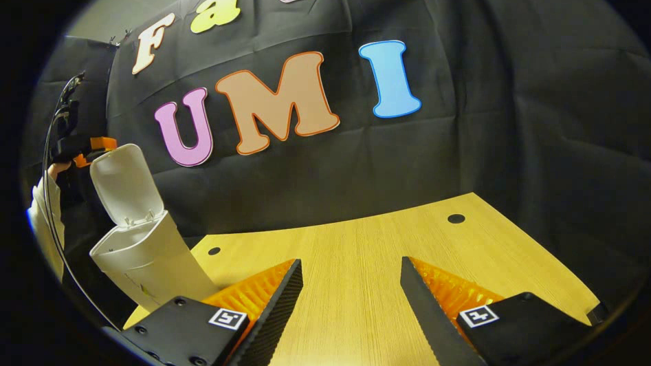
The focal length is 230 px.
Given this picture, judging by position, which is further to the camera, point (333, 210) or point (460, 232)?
point (333, 210)

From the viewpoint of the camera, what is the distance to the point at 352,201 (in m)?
0.79

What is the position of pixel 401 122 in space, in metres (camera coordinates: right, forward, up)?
(0.247, 0.688, 0.226)

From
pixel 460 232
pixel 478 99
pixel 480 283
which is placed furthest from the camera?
pixel 478 99

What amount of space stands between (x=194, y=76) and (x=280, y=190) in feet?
1.98

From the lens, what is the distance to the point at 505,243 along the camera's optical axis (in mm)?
433

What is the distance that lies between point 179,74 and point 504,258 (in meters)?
1.25

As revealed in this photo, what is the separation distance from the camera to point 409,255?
21.04 inches

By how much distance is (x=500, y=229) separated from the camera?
0.49 metres

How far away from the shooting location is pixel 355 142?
28.35 inches

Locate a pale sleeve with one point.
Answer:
(42, 210)

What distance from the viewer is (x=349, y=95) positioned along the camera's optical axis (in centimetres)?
67.0

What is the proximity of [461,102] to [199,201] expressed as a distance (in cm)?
107.6

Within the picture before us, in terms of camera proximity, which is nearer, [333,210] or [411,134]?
[411,134]

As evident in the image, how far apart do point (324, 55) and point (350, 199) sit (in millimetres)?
563

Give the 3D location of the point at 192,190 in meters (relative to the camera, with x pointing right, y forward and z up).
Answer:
(-0.537, 0.799, -0.031)

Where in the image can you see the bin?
(146, 259)

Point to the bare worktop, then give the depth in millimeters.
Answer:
(359,245), 640 millimeters

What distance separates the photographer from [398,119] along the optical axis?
0.69 metres

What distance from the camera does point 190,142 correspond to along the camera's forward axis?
74.0 cm
